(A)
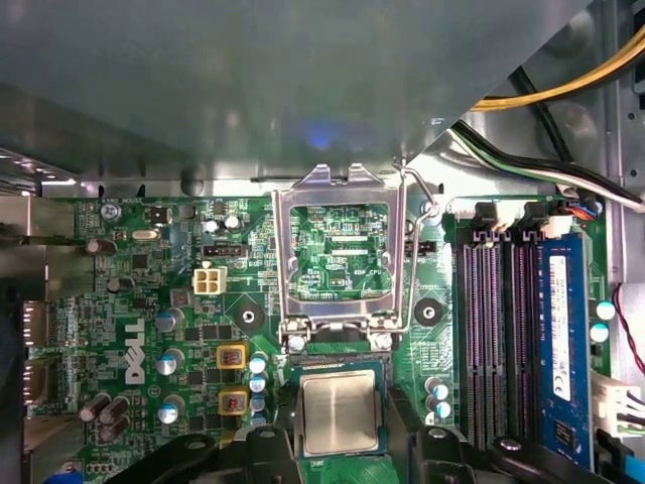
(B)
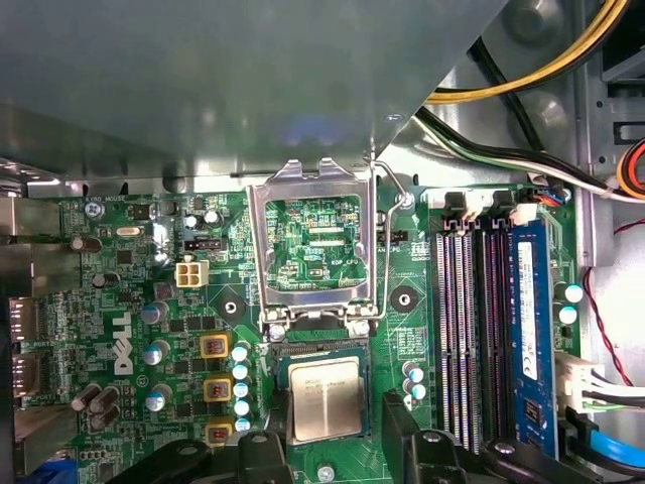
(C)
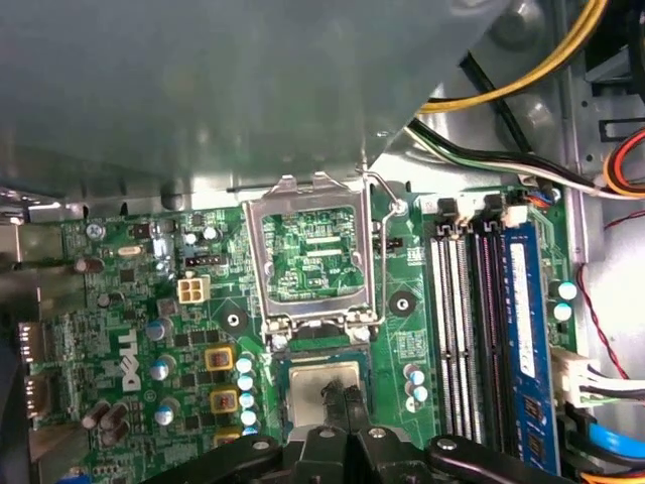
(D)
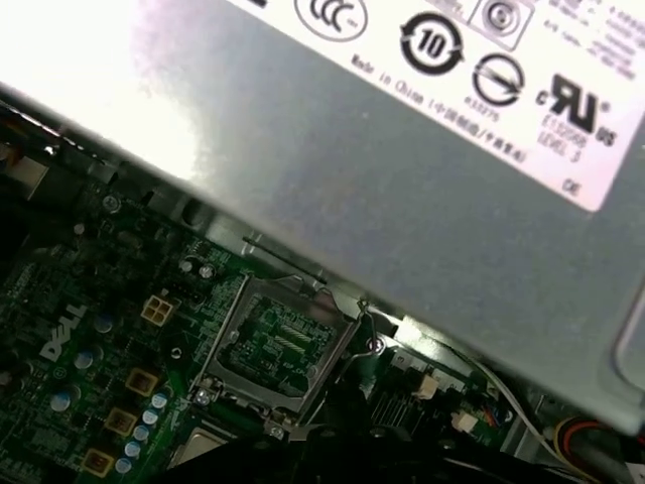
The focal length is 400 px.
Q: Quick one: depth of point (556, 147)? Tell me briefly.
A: Estimated at 4.3 cm.
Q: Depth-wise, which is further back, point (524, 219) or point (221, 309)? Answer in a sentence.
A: Point (221, 309), it's more distant.
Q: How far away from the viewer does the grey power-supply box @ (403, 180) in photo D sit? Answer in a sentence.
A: The camera is 4.1 cm from the grey power-supply box @ (403, 180) in photo D.
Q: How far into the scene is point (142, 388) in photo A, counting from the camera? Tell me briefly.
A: About 16.2 cm from the camera.
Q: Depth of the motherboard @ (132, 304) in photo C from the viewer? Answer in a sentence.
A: That's 17.3 cm.
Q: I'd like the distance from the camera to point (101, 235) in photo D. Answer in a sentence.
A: It's roughly 17.3 cm from the lens.
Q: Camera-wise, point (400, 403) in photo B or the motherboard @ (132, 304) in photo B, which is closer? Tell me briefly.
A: Looks like point (400, 403) in photo B.
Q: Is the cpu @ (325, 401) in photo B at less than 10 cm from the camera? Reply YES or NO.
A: NO.
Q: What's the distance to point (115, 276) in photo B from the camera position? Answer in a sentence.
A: That's 16.7 cm.
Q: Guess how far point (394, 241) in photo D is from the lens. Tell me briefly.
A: Roughly 4.1 cm.
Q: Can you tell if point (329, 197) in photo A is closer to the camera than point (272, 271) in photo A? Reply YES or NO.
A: YES.
